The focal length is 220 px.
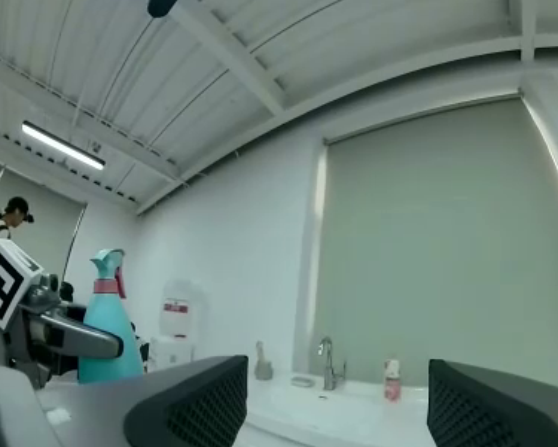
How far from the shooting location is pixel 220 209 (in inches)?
88.42

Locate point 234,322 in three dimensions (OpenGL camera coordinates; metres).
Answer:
(-0.333, -0.678, -1.502)

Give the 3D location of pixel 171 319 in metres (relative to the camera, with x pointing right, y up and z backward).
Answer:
(-0.916, -0.757, -1.747)

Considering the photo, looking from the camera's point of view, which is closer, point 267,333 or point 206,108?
point 267,333

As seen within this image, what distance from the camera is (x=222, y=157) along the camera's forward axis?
2750 millimetres

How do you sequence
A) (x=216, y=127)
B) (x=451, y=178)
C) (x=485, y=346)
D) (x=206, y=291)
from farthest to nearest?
(x=216, y=127) → (x=206, y=291) → (x=451, y=178) → (x=485, y=346)

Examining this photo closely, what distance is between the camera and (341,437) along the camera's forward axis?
46.9 centimetres

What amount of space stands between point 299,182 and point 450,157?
40.14 inches

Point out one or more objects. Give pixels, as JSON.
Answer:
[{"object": "spray bottle", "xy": [106, 322]}]

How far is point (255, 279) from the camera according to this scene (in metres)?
1.52

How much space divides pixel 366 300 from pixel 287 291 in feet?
1.52

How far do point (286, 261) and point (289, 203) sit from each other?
43.0 cm

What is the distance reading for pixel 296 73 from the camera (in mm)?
1691

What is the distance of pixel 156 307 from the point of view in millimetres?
2540

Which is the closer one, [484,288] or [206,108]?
[484,288]

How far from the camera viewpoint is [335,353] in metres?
1.10

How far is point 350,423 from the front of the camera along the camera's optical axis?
0.55 metres

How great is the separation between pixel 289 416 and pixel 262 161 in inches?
75.41
